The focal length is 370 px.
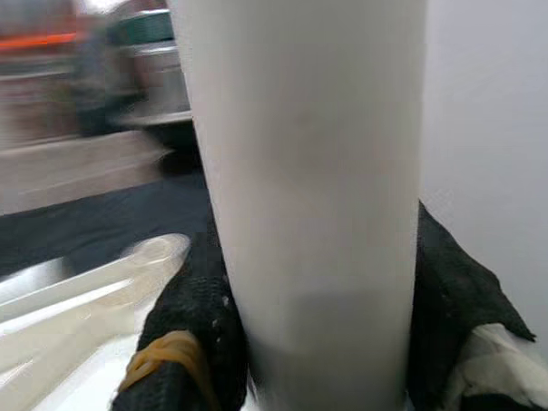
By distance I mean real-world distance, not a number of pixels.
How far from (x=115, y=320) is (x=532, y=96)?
36.6 cm

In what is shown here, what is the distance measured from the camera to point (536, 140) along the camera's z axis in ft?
0.860

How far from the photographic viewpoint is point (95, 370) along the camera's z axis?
0.285m

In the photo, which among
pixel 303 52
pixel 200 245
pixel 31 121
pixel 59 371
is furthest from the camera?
pixel 31 121

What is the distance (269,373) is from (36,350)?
313 millimetres

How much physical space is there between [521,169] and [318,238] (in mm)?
294

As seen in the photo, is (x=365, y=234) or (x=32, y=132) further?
(x=32, y=132)

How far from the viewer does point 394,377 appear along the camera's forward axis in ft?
0.209

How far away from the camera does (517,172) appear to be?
0.284 metres

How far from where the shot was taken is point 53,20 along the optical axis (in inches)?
36.23

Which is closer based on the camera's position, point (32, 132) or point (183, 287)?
point (183, 287)

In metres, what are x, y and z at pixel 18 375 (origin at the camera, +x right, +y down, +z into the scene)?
(-0.182, 0.121, 0.268)

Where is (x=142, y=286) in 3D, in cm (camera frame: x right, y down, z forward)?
(-12.0, 7.4, 33.9)

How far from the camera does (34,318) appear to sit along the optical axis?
12.82 inches

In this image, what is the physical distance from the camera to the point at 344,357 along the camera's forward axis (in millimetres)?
58

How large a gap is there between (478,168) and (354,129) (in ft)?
1.043

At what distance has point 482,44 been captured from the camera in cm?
28.7

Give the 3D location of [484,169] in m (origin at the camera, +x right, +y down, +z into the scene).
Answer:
(0.181, -0.031, 0.314)

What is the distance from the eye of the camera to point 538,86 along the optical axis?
25.2 cm

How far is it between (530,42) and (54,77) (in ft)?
3.373

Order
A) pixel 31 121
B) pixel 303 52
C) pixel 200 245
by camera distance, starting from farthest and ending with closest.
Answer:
pixel 31 121, pixel 200 245, pixel 303 52

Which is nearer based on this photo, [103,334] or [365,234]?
[365,234]

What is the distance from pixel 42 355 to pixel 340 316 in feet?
1.010
